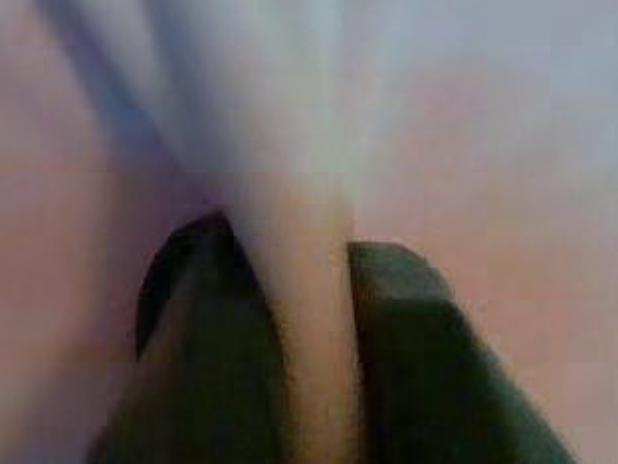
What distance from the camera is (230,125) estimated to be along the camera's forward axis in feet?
0.300

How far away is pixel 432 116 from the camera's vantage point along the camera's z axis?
4.55 inches

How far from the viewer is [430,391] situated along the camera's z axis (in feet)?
0.236

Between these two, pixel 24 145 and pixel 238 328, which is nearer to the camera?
pixel 238 328

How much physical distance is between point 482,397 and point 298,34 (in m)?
0.054

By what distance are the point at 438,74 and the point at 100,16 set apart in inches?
1.97

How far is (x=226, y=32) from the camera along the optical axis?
0.099m

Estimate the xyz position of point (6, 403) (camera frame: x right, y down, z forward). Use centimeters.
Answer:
(-3.5, 2.0, 8.9)

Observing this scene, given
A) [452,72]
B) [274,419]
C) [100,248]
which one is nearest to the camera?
[274,419]

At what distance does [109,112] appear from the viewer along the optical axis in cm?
9.9

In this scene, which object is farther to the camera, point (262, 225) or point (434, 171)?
point (434, 171)

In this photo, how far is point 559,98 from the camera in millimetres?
134

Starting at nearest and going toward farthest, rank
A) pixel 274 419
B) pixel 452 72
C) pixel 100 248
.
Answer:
1. pixel 274 419
2. pixel 100 248
3. pixel 452 72

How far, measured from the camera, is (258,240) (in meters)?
0.082

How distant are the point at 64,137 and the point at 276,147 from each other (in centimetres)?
2.9

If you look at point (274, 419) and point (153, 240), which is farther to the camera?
point (153, 240)

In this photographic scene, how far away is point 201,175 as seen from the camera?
9.3 centimetres

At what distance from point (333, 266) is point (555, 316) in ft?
0.178

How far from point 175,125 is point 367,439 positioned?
1.75 inches

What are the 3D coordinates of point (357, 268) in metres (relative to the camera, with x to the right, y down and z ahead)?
(0.004, 0.004, 0.080)

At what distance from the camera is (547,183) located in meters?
0.127

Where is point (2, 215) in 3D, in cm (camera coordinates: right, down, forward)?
(-3.8, -0.2, 9.6)

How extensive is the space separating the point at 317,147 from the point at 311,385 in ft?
0.099
